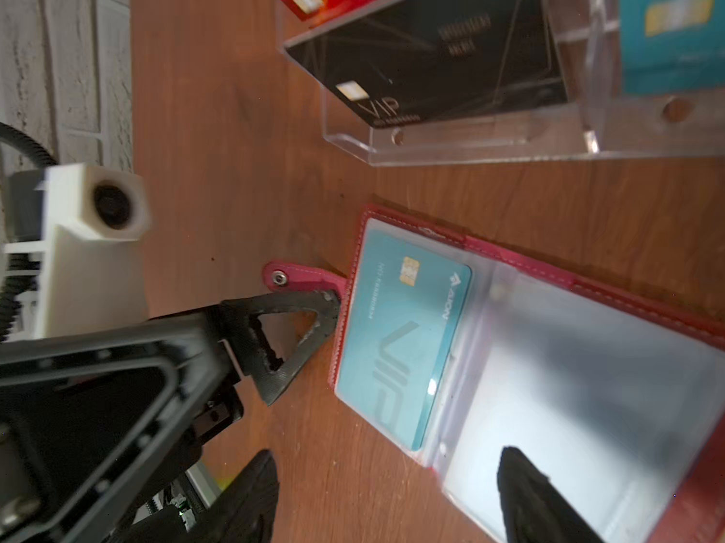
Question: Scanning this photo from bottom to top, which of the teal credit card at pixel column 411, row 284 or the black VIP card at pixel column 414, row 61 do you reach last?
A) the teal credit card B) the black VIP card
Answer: B) the black VIP card

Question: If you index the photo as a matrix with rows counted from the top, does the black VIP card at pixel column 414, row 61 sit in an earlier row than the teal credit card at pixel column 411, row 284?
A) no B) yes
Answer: B) yes

